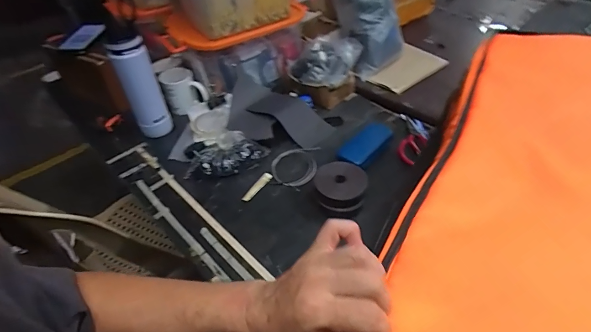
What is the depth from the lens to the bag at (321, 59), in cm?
91.9
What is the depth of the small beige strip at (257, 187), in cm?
72.0
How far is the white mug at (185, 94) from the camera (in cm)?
91.9
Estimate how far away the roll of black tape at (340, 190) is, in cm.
65.9
